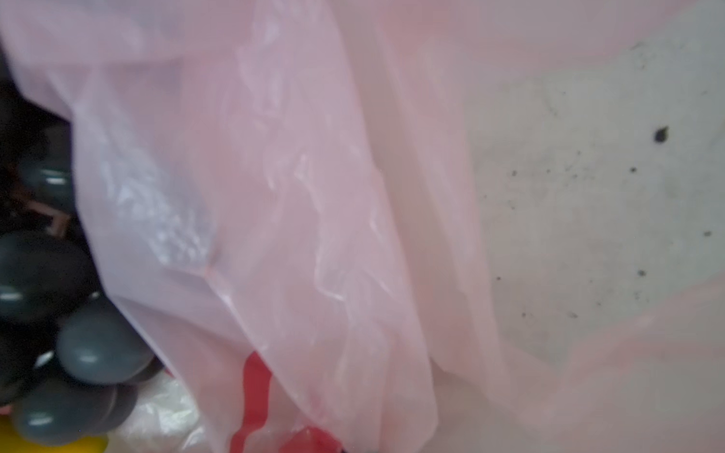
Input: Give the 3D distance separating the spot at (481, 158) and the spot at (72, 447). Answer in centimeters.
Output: Roughly 15.4 centimeters in a straight line.
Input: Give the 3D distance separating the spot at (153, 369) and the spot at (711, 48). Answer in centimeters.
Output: Roughly 19.8 centimeters in a straight line.
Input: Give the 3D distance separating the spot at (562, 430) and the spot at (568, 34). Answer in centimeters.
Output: Roughly 11.8 centimeters in a straight line.
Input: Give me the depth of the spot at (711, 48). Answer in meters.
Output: Maybe 0.110 meters.
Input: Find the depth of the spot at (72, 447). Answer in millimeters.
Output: Depth: 93 millimeters.
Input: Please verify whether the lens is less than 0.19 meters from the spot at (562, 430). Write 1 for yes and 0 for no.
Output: 1
